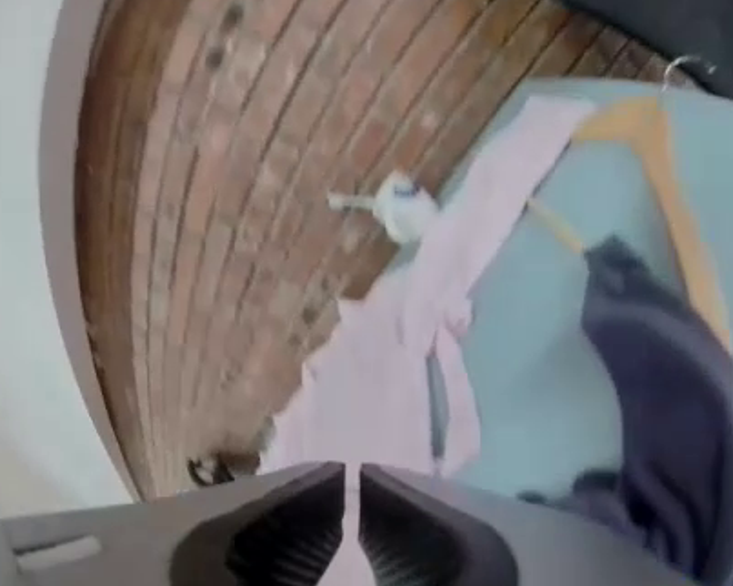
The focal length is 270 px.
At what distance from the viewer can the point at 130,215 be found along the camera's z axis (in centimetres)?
47.0

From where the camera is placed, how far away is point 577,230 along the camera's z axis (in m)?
0.204

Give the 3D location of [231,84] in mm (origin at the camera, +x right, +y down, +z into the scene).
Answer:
(-213, -348, 372)

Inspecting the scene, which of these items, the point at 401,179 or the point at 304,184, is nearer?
the point at 401,179

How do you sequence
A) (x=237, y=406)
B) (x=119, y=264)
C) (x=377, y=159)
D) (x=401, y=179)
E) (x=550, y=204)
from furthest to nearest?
(x=237, y=406), (x=119, y=264), (x=377, y=159), (x=401, y=179), (x=550, y=204)

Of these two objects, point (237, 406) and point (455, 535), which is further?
point (237, 406)

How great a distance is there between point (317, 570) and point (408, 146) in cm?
52.8

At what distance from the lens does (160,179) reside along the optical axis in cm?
44.1

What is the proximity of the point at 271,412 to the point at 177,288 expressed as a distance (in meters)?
0.522

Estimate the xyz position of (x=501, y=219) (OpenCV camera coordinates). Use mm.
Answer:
(157, -88, 304)

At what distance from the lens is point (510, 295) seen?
0.811ft

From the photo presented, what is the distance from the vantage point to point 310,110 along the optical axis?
40.9 centimetres

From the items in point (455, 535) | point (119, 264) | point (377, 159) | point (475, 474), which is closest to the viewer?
point (455, 535)

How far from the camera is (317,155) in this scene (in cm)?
45.2

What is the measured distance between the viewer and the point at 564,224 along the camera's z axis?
219mm

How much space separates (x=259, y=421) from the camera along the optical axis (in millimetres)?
882

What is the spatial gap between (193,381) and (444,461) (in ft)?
2.773

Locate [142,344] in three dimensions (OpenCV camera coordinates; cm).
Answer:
(-67.3, 13.9, 66.9)

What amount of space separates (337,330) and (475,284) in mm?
408

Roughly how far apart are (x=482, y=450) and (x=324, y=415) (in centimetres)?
36.4

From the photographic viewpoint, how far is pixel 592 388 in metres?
0.143

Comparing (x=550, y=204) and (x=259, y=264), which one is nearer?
(x=550, y=204)
